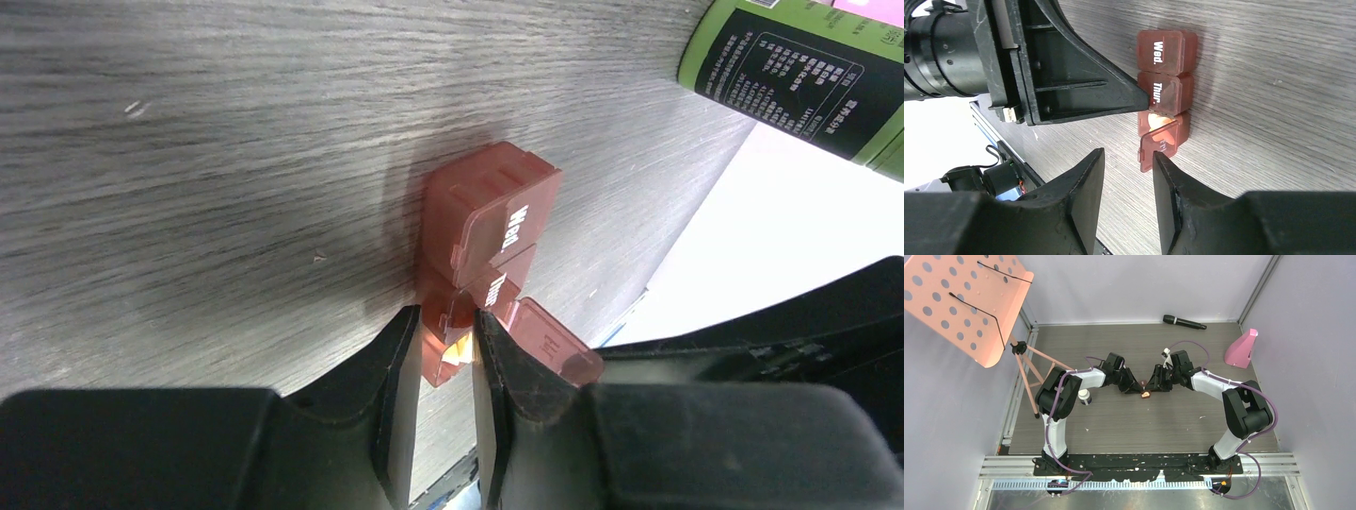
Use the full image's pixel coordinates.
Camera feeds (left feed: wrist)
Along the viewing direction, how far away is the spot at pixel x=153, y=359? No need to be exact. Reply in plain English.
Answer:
From the viewpoint of this photo, the spot at pixel x=153, y=359 is 4 inches away.
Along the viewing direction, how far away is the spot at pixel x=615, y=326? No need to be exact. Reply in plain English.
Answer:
From the viewpoint of this photo, the spot at pixel x=615, y=326 is 27 inches away.
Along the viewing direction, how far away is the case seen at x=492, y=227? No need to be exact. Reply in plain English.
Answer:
From the viewpoint of this photo, the case seen at x=492, y=227 is 5 inches away.
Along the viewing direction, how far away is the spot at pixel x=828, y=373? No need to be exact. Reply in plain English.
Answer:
From the viewpoint of this photo, the spot at pixel x=828, y=373 is 7 inches away.
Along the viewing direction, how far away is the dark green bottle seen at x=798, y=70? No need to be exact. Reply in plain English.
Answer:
From the viewpoint of this photo, the dark green bottle seen at x=798, y=70 is 7 inches away.
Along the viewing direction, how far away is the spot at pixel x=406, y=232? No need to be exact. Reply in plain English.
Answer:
From the viewpoint of this photo, the spot at pixel x=406, y=232 is 5 inches away.
